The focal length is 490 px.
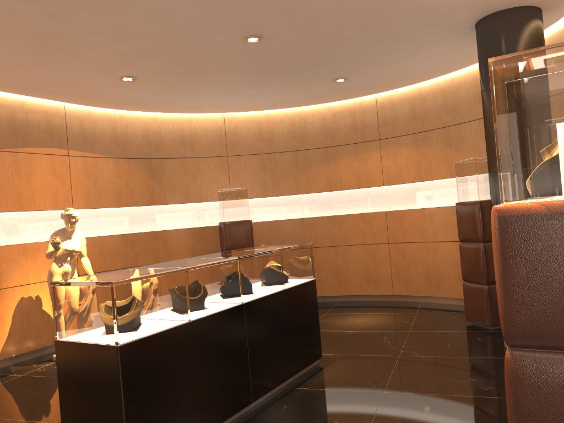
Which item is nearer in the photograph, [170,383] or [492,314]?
[170,383]

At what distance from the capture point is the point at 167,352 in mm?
3150

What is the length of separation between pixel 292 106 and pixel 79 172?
3459 mm

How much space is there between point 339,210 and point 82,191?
3.98 m

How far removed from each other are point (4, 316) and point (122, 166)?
266 cm

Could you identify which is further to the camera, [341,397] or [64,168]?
[64,168]

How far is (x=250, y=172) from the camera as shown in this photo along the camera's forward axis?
27.2 feet

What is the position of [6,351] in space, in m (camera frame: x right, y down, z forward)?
(-3.29, 1.67, 5.83)

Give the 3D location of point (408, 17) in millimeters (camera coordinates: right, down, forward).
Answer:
(1215, -1858, 4675)

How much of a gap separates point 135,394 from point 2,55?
369 cm

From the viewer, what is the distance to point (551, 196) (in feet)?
5.22

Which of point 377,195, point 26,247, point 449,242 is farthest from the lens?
point 377,195

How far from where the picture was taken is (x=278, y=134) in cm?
833

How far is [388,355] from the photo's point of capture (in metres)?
5.01

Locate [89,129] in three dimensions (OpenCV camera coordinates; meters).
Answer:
(-2.78, -1.18, 7.06)

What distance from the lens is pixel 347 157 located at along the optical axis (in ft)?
26.5

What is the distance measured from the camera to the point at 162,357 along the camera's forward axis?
312 centimetres

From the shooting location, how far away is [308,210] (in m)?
8.28

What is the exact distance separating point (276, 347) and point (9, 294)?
3.65 metres

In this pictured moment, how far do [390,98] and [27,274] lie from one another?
5.75 meters

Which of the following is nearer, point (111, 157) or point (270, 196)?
point (111, 157)

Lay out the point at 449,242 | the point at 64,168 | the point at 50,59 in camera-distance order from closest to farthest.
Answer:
the point at 50,59 < the point at 64,168 < the point at 449,242

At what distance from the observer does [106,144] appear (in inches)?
285
